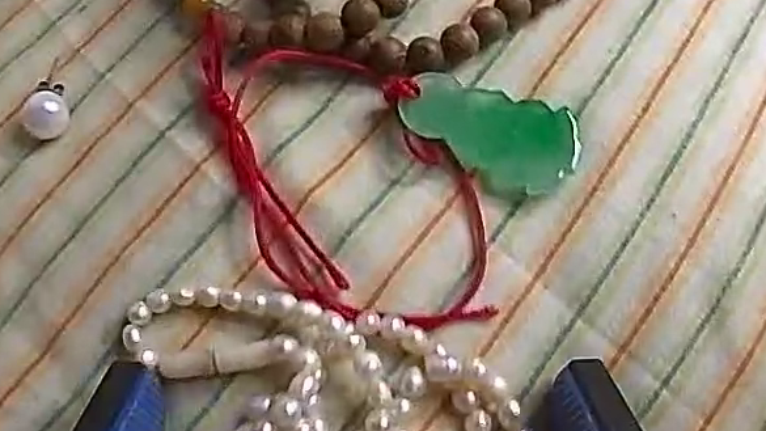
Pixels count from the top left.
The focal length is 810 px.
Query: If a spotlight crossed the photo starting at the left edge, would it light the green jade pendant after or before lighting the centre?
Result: After.
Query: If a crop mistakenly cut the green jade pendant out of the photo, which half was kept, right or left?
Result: Left.
